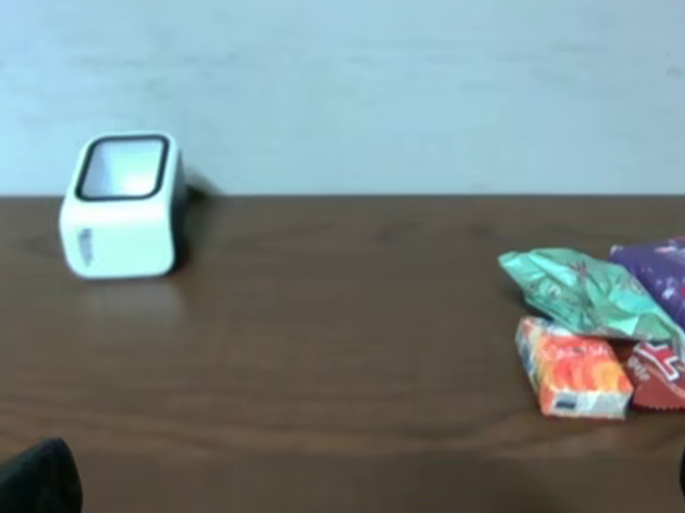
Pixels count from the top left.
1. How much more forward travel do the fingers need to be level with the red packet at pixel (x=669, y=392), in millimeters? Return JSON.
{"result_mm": 223}
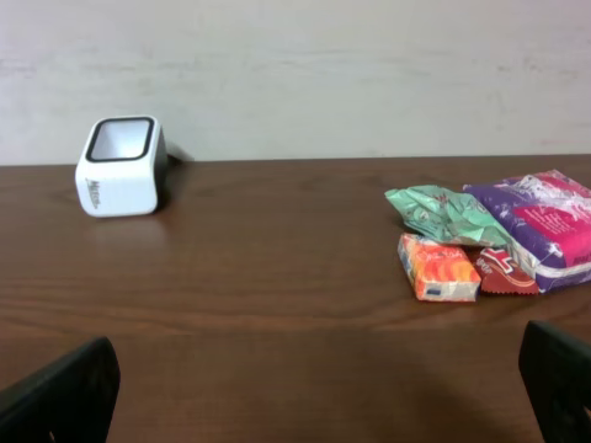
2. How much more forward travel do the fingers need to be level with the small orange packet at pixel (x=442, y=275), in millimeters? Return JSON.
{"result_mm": 216}
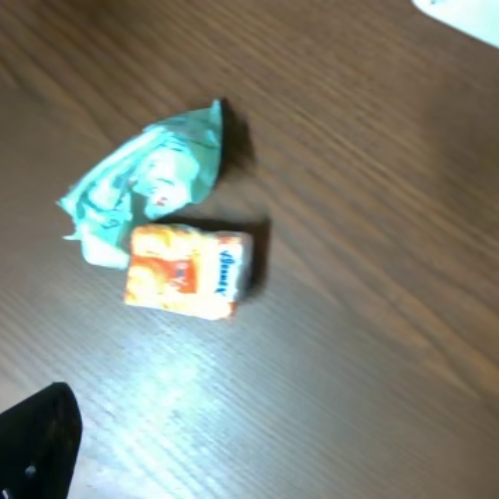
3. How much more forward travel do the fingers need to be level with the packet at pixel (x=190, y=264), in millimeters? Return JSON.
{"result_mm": 171}
